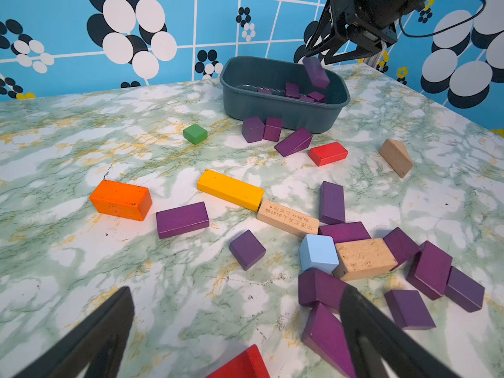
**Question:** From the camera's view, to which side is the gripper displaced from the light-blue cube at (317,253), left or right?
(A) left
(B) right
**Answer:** A

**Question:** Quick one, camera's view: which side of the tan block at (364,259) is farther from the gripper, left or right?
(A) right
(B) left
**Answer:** A

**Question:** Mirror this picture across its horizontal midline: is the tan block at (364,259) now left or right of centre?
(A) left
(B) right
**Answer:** B

